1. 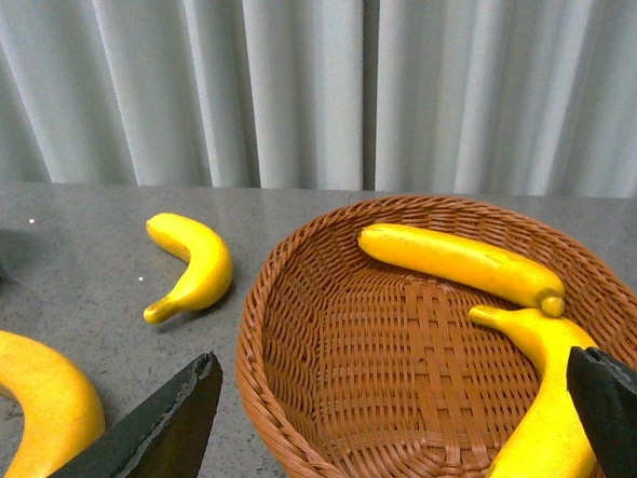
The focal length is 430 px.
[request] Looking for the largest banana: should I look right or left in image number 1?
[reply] Right.
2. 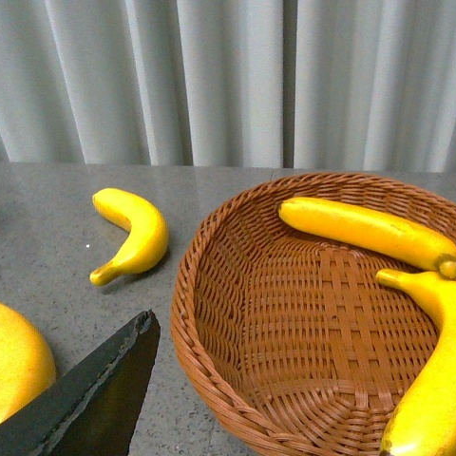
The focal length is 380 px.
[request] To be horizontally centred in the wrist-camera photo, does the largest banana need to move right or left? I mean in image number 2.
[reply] Left.
